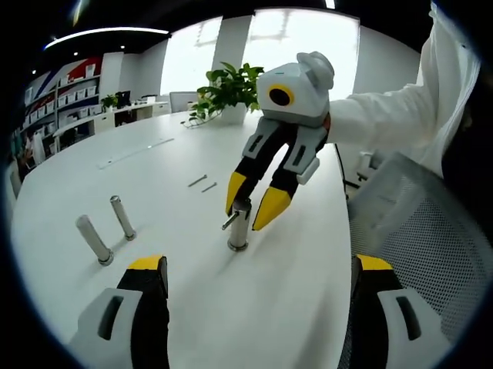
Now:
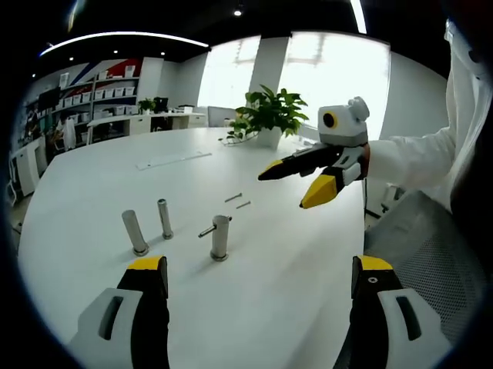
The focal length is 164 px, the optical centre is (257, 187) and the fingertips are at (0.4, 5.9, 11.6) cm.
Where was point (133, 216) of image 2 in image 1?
[88, 222]
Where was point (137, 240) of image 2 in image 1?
[99, 248]
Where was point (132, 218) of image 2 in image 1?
[87, 225]
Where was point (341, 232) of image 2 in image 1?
[322, 207]
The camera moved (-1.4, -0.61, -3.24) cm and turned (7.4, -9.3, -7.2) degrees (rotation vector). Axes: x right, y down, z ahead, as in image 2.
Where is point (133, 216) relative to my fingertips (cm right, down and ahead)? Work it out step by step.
In image 1: (88, 222)
Lens distortion: too large to triangulate
Estimated depth ~ 15.2 cm
Right of the camera ~ -14.8 cm
Down from the camera ~ 3.5 cm
Offset = (right, down, depth) - fingertips = (-14.8, 3.5, 15.2) - (0.4, 5.9, 11.6) = (-15.2, -2.4, 3.6) cm
Between the fingers? no
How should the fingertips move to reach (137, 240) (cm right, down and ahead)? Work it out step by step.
In image 1: (99, 248)
Lens distortion: too large to triangulate
Estimated depth ~ 16.2 cm
Right of the camera ~ -15.6 cm
Down from the camera ~ 6.8 cm
Offset = (right, down, depth) - fingertips = (-15.6, 6.8, 16.2) - (0.4, 5.9, 11.6) = (-16.0, 0.9, 4.6) cm
Between the fingers? no
